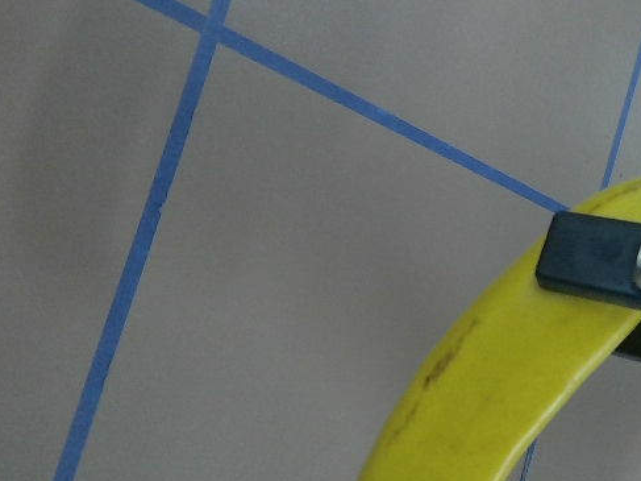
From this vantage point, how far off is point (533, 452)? Approx. 54.6 cm.
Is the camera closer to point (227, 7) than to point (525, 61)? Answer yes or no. Yes.
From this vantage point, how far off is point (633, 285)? Approx. 14.5 cm.
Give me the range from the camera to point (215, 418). Approx. 37.3 cm.
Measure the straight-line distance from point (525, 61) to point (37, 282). Approx. 38.3 cm.
